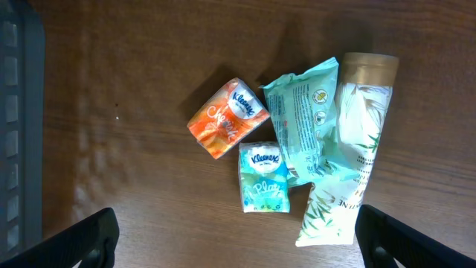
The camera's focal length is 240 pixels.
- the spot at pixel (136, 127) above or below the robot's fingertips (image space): above
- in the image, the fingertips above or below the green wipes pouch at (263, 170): below
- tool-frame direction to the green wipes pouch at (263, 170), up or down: down
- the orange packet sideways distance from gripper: left: 0.5 cm
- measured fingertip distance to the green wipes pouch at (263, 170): 16.0 cm
